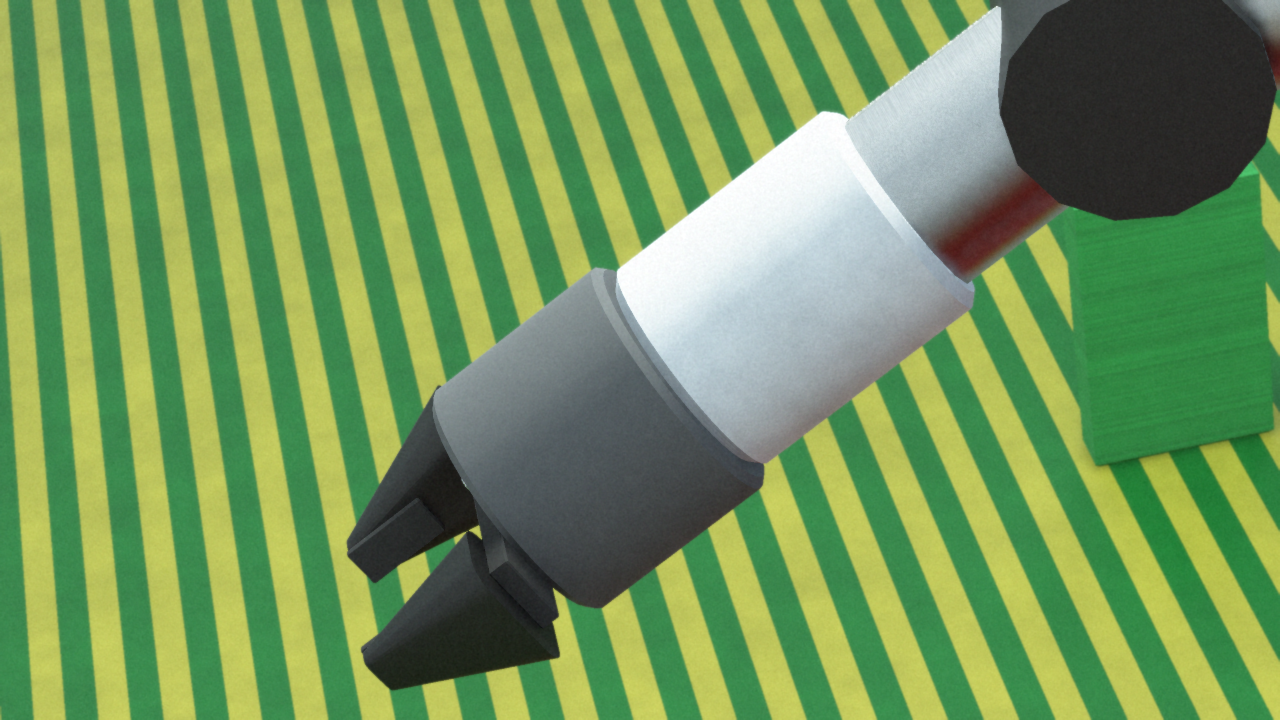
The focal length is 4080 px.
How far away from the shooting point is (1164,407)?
2.706 metres

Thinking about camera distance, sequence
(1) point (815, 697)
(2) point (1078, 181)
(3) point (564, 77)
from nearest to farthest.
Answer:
1. (2) point (1078, 181)
2. (1) point (815, 697)
3. (3) point (564, 77)

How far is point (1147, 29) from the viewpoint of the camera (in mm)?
981

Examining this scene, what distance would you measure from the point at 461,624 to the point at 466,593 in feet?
0.035

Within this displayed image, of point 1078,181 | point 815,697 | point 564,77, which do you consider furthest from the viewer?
point 564,77

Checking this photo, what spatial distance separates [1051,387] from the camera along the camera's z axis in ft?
9.241

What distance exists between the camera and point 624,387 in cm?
101.5

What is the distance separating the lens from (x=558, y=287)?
9.906 feet

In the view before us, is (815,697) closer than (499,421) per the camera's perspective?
No

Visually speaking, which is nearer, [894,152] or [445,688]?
[894,152]

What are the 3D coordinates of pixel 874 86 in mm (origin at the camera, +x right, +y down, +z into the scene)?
(185, -216, 3221)

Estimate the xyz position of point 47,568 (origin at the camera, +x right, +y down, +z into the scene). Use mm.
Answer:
(-405, 142, 2787)

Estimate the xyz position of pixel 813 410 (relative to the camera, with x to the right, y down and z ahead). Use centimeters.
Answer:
(4.4, 1.3, 102.9)

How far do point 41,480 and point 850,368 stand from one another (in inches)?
75.75

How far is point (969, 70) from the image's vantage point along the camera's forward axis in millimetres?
1010

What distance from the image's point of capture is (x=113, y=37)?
3.472 metres

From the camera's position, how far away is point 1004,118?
99.5cm

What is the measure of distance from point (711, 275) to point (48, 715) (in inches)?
66.56

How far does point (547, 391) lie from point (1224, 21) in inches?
7.52

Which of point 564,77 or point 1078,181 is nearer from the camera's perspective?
point 1078,181

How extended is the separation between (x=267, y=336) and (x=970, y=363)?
0.531 meters

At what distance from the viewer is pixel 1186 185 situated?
3.293ft

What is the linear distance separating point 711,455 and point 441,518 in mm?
100
